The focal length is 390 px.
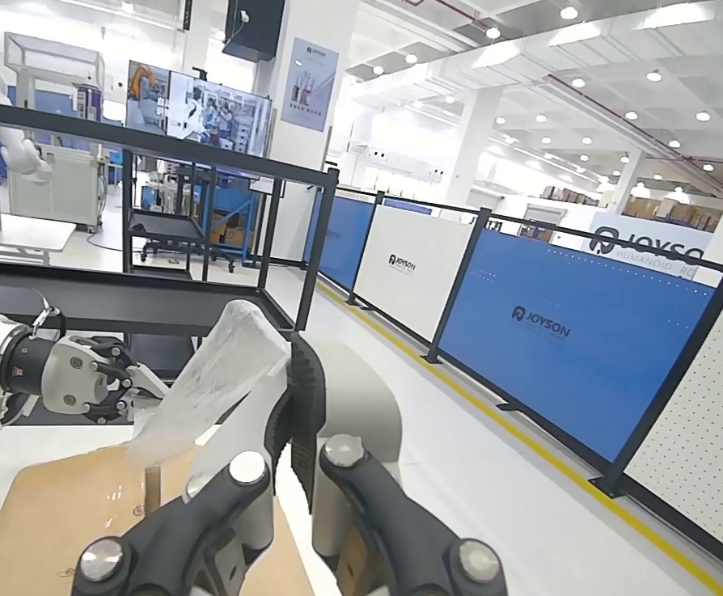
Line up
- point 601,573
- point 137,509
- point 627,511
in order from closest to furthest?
point 137,509
point 601,573
point 627,511

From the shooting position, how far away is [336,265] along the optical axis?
14.217 ft

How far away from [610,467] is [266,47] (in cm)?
414.7

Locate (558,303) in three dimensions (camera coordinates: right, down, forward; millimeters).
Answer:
(1084, 64, 2365)

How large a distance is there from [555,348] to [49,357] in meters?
2.462

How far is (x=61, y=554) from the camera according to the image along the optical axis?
0.239 m

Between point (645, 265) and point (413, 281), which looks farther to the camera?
point (413, 281)

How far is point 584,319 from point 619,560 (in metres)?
1.143

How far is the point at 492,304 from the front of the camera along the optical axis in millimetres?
2730

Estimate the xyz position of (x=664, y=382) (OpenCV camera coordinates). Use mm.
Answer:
(1356, 397, 1893)

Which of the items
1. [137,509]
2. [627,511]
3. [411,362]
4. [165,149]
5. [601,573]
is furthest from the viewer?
[411,362]

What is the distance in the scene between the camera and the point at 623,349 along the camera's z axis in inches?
81.15

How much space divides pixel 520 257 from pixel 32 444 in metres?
2.569

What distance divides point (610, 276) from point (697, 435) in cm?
81.0

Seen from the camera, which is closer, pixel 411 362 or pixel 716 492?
pixel 716 492

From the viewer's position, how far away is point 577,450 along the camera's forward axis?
7.150 feet

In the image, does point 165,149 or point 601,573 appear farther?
point 601,573

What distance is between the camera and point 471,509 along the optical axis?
1.571 metres

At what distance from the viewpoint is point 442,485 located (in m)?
1.654

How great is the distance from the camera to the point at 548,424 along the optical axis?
232.4 centimetres

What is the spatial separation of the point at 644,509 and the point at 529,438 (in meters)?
0.592

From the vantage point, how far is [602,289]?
218.2 centimetres

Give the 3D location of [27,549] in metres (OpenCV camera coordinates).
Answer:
(-0.245, 0.185, 0.236)
